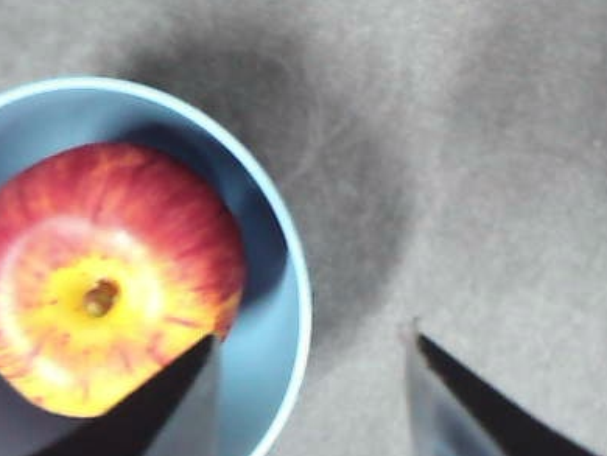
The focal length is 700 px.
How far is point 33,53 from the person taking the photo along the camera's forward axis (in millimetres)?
243

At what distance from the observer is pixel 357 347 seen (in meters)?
0.233

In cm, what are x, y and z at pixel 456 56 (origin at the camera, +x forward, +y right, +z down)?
(21.7, 4.8, -5.4)

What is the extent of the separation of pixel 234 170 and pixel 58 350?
2.97 inches

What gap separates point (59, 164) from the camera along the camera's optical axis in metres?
0.181

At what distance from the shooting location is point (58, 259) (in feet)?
0.586

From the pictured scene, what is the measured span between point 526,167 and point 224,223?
96 millimetres

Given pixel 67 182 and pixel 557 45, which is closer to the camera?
pixel 67 182

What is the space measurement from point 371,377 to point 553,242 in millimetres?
73

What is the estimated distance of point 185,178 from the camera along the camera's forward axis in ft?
0.618

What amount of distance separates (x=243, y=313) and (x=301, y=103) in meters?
0.072

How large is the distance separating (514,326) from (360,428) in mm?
62

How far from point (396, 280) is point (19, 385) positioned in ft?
0.377

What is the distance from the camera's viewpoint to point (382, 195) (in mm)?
226

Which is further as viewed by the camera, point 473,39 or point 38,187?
point 473,39

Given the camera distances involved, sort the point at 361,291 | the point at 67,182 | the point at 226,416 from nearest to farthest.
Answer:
the point at 67,182, the point at 226,416, the point at 361,291

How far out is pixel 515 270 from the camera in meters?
0.221

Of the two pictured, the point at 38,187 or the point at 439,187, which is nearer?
the point at 38,187

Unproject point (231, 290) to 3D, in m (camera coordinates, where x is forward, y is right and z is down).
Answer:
(0.190, -0.019, 0.017)

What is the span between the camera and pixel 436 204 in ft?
0.733

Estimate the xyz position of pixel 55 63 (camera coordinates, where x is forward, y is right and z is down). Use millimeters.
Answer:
(242, -85, -57)

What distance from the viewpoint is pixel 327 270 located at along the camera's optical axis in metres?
0.233

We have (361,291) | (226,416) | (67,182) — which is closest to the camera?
(67,182)
